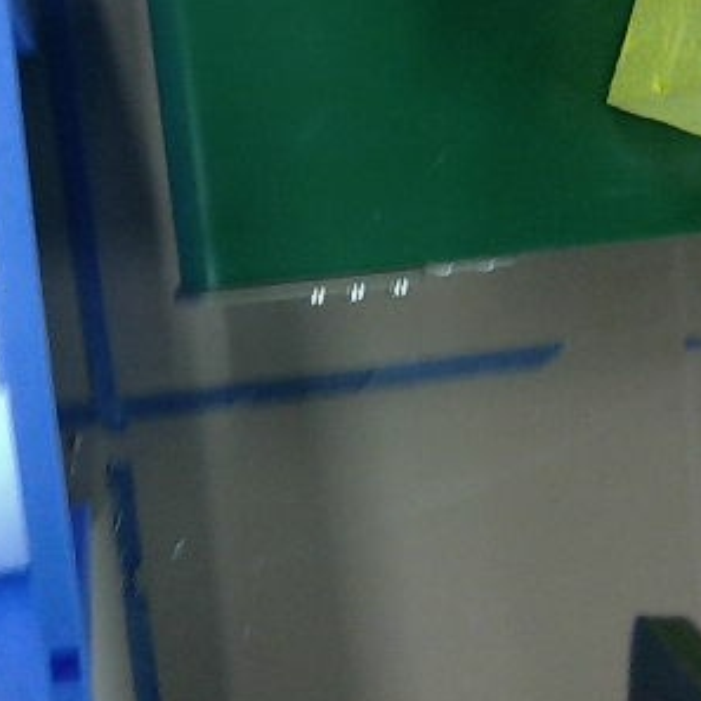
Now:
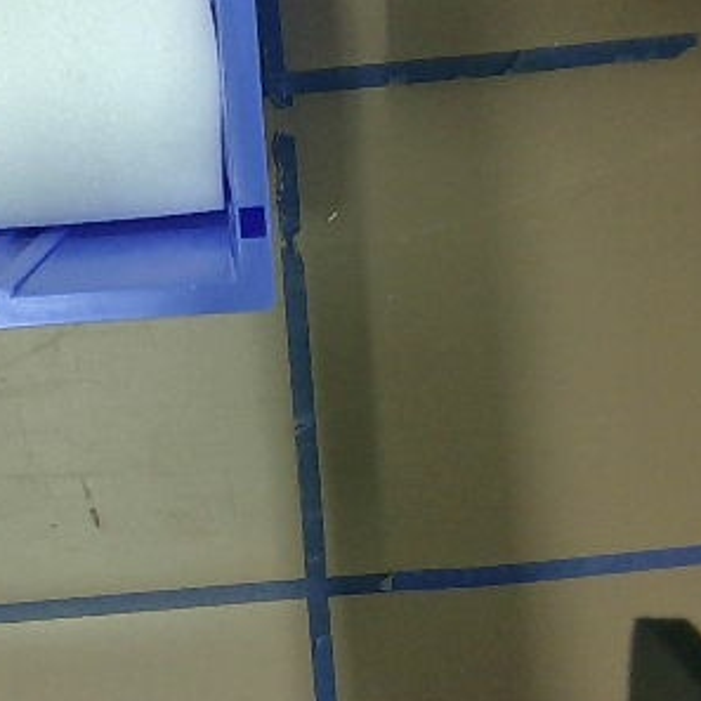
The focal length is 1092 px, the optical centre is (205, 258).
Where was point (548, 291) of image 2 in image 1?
[419, 621]
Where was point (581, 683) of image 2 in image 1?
out of view
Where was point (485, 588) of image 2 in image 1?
out of view
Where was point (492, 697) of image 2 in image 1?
out of view
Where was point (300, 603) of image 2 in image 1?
out of view
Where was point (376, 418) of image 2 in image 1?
out of view
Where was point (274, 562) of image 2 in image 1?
out of view
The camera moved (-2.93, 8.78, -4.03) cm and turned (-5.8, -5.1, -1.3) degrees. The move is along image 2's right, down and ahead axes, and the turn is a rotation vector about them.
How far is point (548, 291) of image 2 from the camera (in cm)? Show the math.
Match in image 1: (419, 621)
Lens distortion: small
With the camera's turn undone = (419, 621) rotated by (5.8, 5.1, 1.3) degrees = (507, 514)
Shift in y = 514 - 291 = 223 px
Pixels from centre = 514 - 258 = 256 px
Depth = (focal length · move down - pixels from centre · move ahead) / shift = (1092 · 8.78 - 256 · (-4.03)) / 223 = (9587.76 - (-1031.68)) / 223 = 10619.44 / 223 = 47.6 cm
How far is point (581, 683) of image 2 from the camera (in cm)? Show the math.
Match in image 1: out of view, so can't triangulate
Estimated depth ≈ 50.8 cm
